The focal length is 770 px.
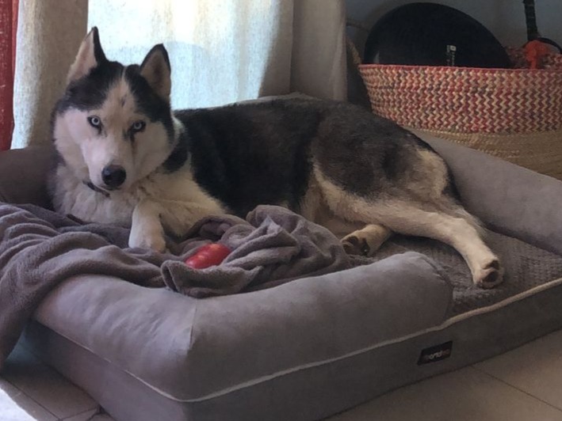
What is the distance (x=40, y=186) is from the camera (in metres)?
2.30

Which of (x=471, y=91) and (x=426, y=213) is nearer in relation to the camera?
(x=426, y=213)

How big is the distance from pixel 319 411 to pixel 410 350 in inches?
10.7

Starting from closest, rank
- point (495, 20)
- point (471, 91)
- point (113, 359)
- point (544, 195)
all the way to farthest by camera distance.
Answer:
point (113, 359) → point (544, 195) → point (471, 91) → point (495, 20)

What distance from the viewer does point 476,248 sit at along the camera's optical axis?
2130 mm

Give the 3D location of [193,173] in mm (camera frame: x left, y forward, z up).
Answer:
(259, 2284, 109)

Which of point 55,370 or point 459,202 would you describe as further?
point 459,202

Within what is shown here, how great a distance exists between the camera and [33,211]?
82.3 inches

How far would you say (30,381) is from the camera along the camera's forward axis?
5.78ft

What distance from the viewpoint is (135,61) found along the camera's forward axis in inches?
105

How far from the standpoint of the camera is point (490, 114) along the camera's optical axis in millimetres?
2790

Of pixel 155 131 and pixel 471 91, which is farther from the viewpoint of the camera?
pixel 471 91

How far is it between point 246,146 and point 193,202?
1.07 ft

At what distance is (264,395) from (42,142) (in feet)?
4.20

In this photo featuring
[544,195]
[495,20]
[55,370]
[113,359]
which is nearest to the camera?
[113,359]

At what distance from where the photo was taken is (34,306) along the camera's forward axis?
1.70 m

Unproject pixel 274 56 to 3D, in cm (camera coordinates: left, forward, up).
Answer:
(2, 295, 59)

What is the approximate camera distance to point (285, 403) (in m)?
1.58

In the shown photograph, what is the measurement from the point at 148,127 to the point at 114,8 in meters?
0.67

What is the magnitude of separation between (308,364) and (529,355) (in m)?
0.74

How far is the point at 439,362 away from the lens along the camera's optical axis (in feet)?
6.16

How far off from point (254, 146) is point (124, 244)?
1.94ft

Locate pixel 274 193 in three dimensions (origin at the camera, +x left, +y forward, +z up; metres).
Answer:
(0.02, 2.43, 0.05)
